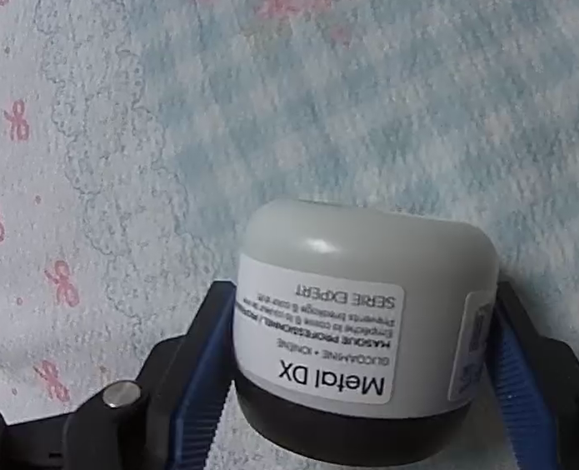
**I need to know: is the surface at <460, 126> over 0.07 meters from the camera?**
Yes

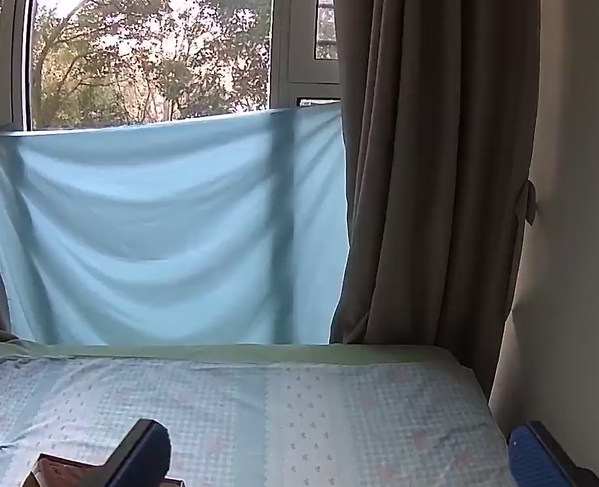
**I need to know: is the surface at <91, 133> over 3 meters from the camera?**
No

